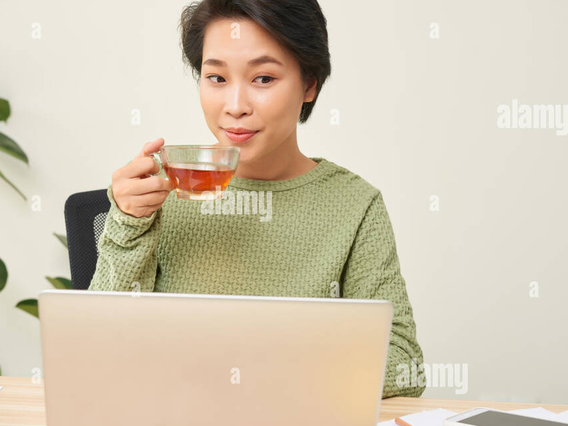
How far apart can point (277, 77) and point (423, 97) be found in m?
1.43

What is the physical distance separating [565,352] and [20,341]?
2069mm

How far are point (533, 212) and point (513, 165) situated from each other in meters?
0.18

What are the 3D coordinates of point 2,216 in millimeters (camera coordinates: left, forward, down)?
(1091, 2901, 14)

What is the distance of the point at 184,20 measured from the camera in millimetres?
1723

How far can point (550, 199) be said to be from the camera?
2.81 meters

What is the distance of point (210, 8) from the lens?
1.56 meters

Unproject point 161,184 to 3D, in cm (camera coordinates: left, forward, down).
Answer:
(20, 127, -5)

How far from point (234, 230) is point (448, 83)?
1487mm

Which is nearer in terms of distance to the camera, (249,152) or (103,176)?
(249,152)

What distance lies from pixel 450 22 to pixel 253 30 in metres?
1.50

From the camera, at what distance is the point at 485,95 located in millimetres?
2814

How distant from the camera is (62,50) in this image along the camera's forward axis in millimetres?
2868

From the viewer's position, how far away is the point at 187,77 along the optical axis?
288 centimetres

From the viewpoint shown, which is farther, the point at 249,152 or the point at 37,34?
the point at 37,34

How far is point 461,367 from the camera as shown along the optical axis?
2856 mm

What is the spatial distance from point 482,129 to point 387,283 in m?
1.43

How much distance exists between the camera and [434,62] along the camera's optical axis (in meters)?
2.82

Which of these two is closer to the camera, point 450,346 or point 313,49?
point 313,49

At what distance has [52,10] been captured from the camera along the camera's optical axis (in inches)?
113

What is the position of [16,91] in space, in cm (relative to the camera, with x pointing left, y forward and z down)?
(102, 288, -46)
